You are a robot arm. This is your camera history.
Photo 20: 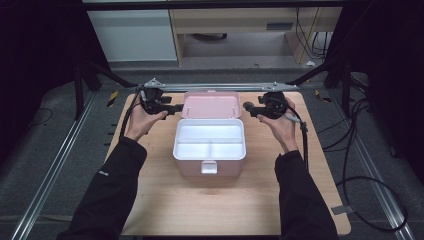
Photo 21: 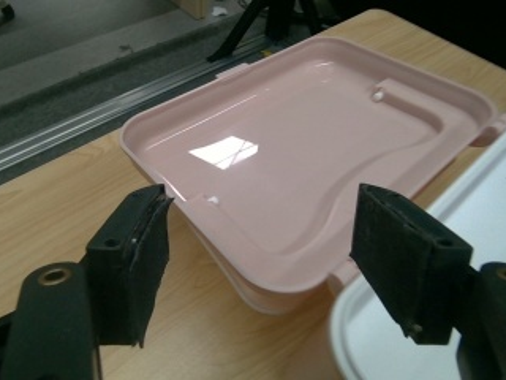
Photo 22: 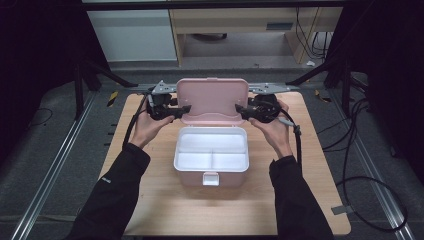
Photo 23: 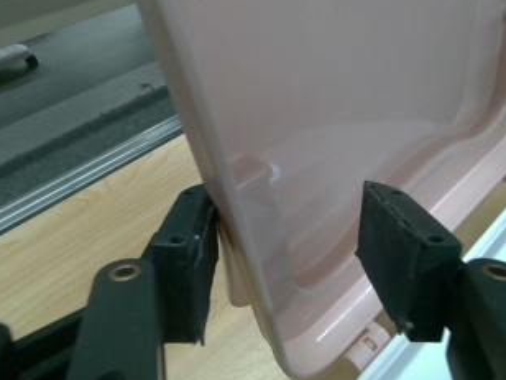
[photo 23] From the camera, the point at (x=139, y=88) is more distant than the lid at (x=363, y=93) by 53 inches.
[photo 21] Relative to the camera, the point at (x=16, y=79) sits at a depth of 48 inches.
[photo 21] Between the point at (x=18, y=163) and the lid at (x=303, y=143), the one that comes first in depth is the lid at (x=303, y=143).
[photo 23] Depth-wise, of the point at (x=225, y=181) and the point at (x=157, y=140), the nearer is the point at (x=225, y=181).
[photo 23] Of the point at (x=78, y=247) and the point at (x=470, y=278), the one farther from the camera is the point at (x=78, y=247).
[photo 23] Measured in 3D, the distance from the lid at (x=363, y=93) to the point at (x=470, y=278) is 4 inches.
